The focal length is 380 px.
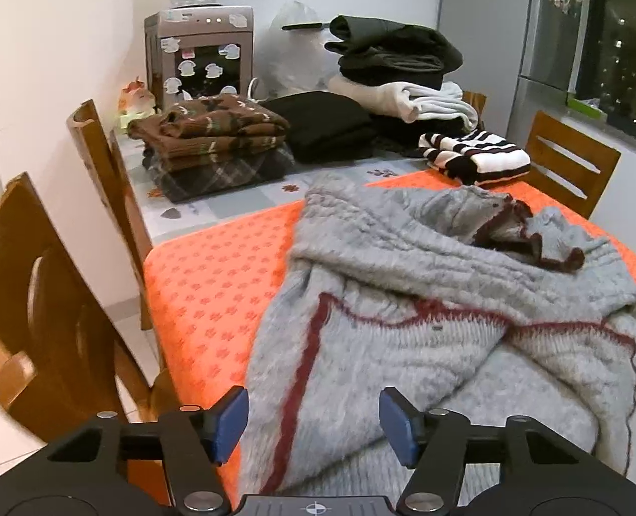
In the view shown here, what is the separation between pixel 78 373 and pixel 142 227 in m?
0.25

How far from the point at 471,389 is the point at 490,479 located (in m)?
0.09

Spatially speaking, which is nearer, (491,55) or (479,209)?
(479,209)

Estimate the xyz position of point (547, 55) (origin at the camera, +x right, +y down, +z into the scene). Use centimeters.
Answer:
(101.1, -94.3, 127.0)

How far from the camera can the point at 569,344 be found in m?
0.30

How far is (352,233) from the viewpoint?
1.371 feet

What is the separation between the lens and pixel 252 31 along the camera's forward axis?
3.031 feet

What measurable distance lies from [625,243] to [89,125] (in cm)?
226.3

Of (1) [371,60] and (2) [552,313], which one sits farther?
(1) [371,60]

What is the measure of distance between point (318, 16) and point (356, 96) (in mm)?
581

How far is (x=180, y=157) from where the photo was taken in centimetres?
50.7

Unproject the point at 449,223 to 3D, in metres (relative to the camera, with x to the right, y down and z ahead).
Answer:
(0.173, -0.048, 0.476)

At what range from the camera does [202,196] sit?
1.917 ft

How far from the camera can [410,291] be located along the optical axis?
363mm

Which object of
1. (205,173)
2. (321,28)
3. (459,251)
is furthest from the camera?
(321,28)

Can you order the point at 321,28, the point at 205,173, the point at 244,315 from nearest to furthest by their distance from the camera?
the point at 244,315
the point at 205,173
the point at 321,28

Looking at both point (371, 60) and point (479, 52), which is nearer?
point (371, 60)

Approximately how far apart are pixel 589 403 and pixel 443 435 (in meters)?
0.30

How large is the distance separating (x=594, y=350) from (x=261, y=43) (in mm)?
1260

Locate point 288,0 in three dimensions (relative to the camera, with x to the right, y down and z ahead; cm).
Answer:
(-9.6, -88.7, 106.1)

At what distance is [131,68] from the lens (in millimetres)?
957

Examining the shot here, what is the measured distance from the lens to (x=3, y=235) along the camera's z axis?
309mm

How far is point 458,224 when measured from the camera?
469 mm
